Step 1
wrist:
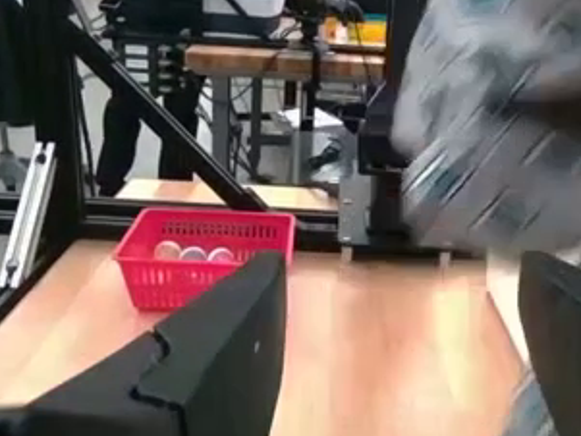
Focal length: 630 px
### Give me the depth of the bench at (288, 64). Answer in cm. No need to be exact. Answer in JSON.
{"answer_cm": 184}

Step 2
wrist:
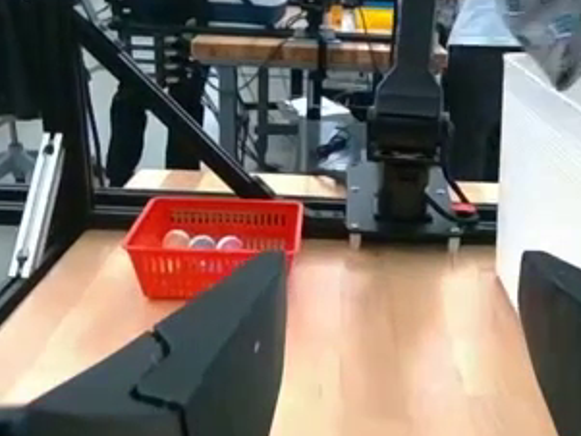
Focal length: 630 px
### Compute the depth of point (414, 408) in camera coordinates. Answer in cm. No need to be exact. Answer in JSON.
{"answer_cm": 45}

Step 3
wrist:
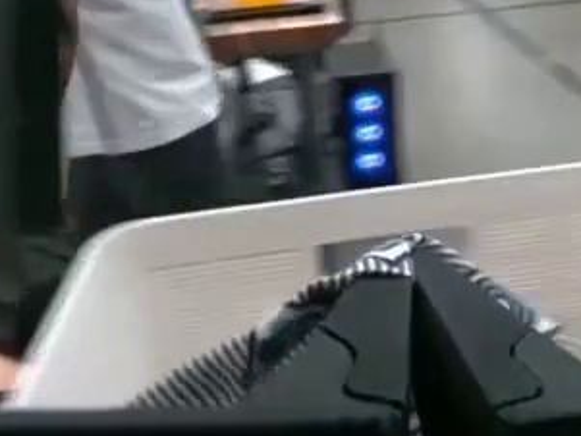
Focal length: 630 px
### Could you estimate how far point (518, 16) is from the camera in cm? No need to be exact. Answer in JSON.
{"answer_cm": 399}

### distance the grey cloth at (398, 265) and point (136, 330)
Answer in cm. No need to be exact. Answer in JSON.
{"answer_cm": 25}

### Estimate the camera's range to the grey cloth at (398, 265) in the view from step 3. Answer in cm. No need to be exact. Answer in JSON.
{"answer_cm": 10}

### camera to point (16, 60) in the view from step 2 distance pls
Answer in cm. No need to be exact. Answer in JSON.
{"answer_cm": 67}

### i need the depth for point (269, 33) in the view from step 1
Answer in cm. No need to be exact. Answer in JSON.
{"answer_cm": 206}

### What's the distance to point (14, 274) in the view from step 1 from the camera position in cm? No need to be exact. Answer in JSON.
{"answer_cm": 62}

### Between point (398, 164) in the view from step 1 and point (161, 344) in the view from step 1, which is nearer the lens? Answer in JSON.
{"answer": "point (161, 344) in the view from step 1"}

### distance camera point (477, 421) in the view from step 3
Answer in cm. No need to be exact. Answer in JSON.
{"answer_cm": 7}

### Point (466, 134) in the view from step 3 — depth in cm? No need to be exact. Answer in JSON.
{"answer_cm": 265}

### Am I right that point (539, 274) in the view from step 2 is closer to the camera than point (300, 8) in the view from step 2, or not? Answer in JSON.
{"answer": true}

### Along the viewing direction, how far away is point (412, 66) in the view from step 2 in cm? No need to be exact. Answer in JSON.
{"answer_cm": 64}

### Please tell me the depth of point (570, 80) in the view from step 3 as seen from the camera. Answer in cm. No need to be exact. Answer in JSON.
{"answer_cm": 306}

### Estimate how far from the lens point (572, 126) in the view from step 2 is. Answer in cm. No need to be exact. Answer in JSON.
{"answer_cm": 39}

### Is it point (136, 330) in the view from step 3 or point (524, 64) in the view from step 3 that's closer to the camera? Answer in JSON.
{"answer": "point (136, 330) in the view from step 3"}

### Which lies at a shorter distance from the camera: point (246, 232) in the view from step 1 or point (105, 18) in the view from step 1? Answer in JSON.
{"answer": "point (246, 232) in the view from step 1"}

